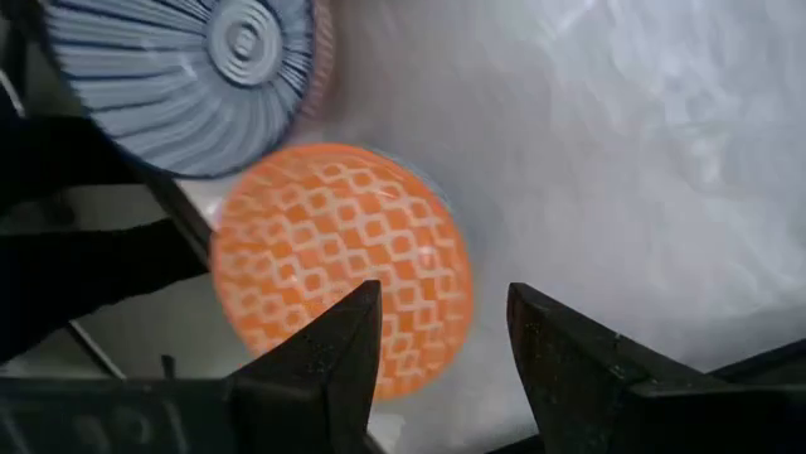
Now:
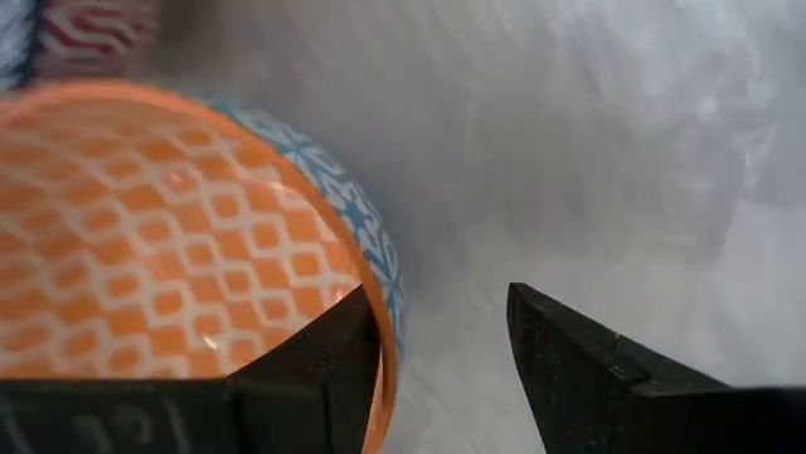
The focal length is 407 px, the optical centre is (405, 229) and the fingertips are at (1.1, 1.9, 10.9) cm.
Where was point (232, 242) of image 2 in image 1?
[351, 237]
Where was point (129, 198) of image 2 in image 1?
[289, 215]
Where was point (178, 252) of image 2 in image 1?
[317, 247]
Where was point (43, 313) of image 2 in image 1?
[252, 286]
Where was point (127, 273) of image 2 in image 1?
[288, 263]
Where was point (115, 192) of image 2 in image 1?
[284, 211]
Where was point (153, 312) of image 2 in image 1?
[305, 289]
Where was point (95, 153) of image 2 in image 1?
[279, 187]
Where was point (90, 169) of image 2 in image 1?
[274, 198]
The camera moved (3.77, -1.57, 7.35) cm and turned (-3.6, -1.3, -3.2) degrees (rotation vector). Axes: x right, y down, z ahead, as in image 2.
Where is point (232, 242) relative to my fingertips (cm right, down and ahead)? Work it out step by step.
In image 1: (351, 237)
Lens distortion: small
Corrected for the turn = (351, 237) rotated by (3.6, 1.3, 3.2) degrees = (361, 209)
Disparity in x = 361 − 232 = 129 px
Pixels from centre = 361 − 405 = -44 px
Depth = (focal length × move right − pixels from centre × move ahead) / disparity = (407 × 3.77 − (-44) × 7.35) / 129 = (1534.39 − (-323.4)) / 129 = 1857.79 / 129 = 14.4 cm
Right of the camera = (x − centre x) × depth / focal length = (232 − 405) × 14.4 / 407 = -6.1 cm
Down from the camera = (y − centre y) × depth / focal length = (242 − 229) × 14.4 / 407 = 0.5 cm
From the fingertips = (right, down, depth) − fingertips = (-6.1, 0.5, 14.4) − (1.1, 1.9, 10.9) = (-7.2, -1.4, 3.5) cm
Between the fingers? no
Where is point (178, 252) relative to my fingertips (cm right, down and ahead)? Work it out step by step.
In image 1: (317, 247)
Lens distortion: small
Corrected for the turn = (317, 247) rotated by (3.6, 1.3, 3.2) degrees = (327, 217)
Disparity in x = 327 − 178 = 149 px
Pixels from centre = 327 − 405 = -78 px
Depth = (focal length × move right − pixels from centre × move ahead) / disparity = (407 × 3.77 − (-78) × 7.35) / 149 = (1534.39 − (-573.3)) / 149 = 2107.69 / 149 = 14.1 cm
Right of the camera = (x − centre x) × depth / focal length = (178 − 405) × 14.1 / 407 = -7.9 cm
Down from the camera = (y − centre y) × depth / focal length = (252 − 229) × 14.1 / 407 = 0.8 cm
From the fingertips = (right, down, depth) − fingertips = (-7.9, 0.8, 14.1) − (1.1, 1.9, 10.9) = (-9.0, -1.1, 3.2) cm
Between the fingers? no
